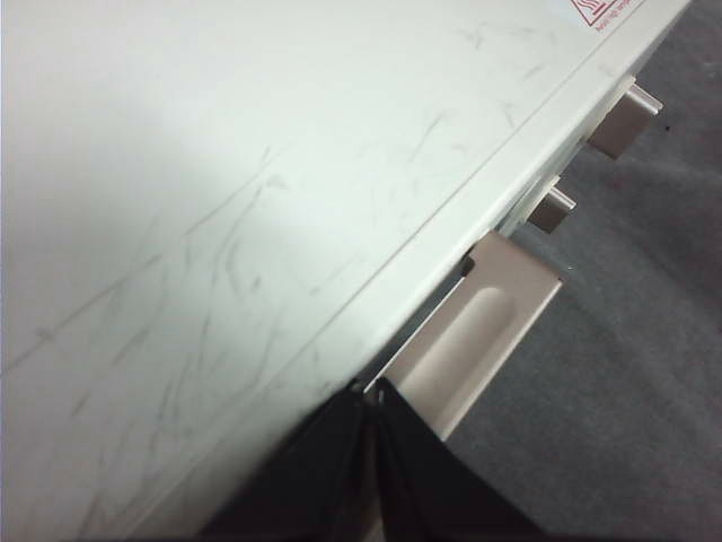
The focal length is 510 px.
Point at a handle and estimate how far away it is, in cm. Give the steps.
Location: (480, 332)
Opposite edges: (437, 310), (504, 360)
Span in the image = √((504 − 437)² + (360 − 310)²) = 84 px
Actual span ≈ 2.2 cm
Distance = focal length × actual span / span in the image = 510 × 2.2 / 84 = 13.4 cm
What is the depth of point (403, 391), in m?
0.129
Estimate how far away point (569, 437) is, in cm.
32.6
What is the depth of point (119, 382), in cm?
10.7
